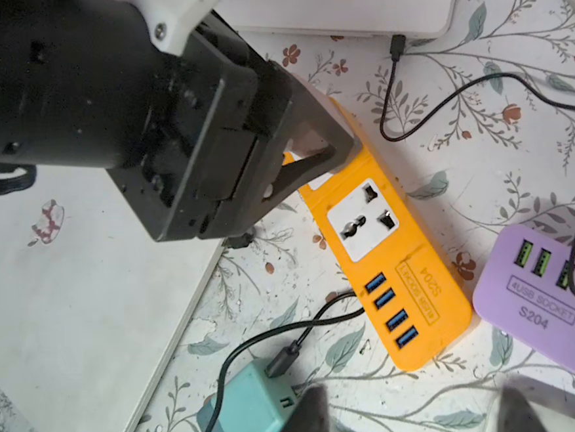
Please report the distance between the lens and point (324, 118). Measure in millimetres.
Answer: 196
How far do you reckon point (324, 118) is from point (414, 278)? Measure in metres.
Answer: 0.094
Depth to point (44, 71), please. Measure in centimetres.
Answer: 13.1
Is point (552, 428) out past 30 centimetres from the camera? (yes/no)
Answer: no
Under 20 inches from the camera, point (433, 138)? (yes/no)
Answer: yes
